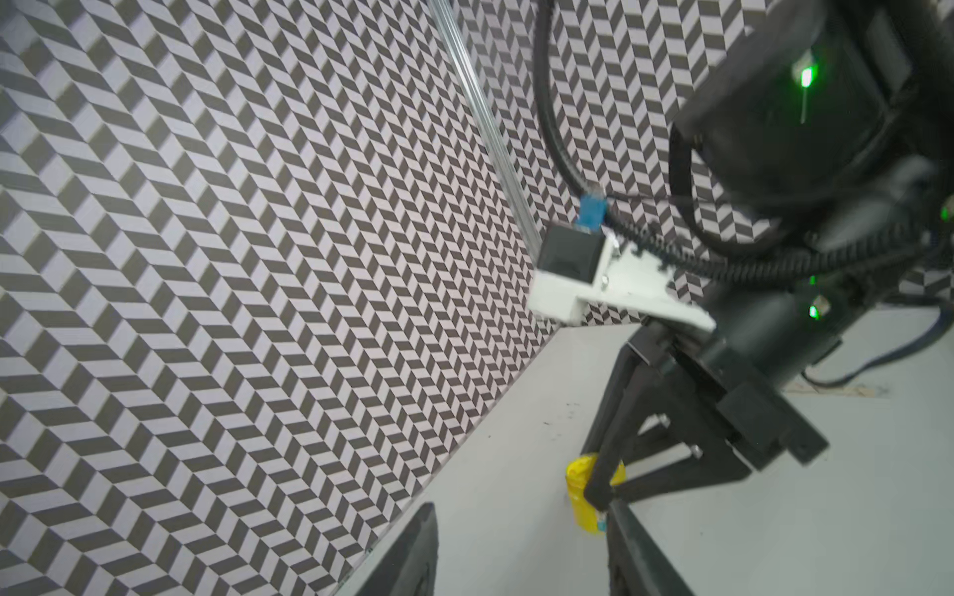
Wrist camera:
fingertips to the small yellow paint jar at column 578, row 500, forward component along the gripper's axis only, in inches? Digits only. 2.8
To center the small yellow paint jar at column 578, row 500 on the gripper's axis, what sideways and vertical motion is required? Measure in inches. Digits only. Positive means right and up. [1.7, -3.6]
